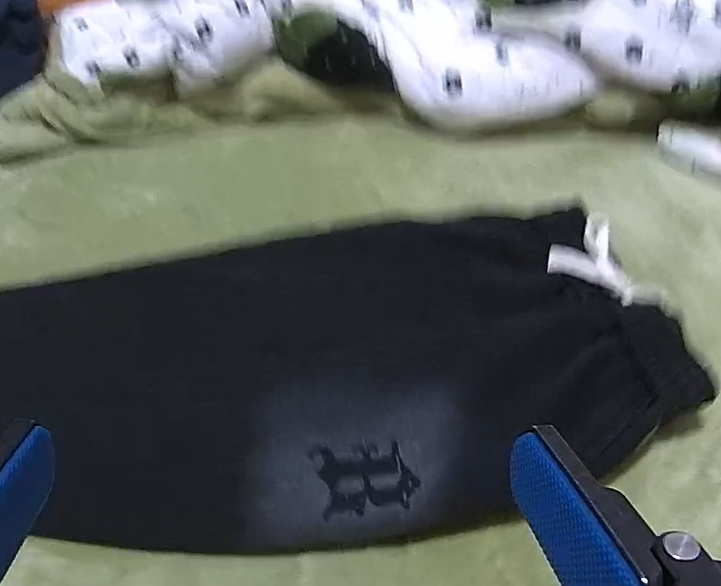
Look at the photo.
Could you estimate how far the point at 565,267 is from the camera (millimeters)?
466mm
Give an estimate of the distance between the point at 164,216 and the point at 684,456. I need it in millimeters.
608mm
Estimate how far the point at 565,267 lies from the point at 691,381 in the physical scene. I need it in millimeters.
164mm
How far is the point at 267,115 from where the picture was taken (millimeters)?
799mm
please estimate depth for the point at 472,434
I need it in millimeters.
358mm
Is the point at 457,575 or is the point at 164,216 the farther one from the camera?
the point at 164,216
